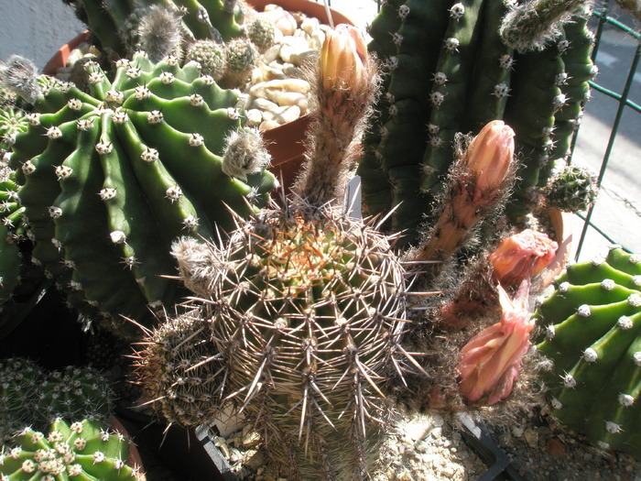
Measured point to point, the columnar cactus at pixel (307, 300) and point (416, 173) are 151 mm apart.
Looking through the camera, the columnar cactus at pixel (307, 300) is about 284 mm away.
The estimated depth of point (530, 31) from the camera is 326 mm.
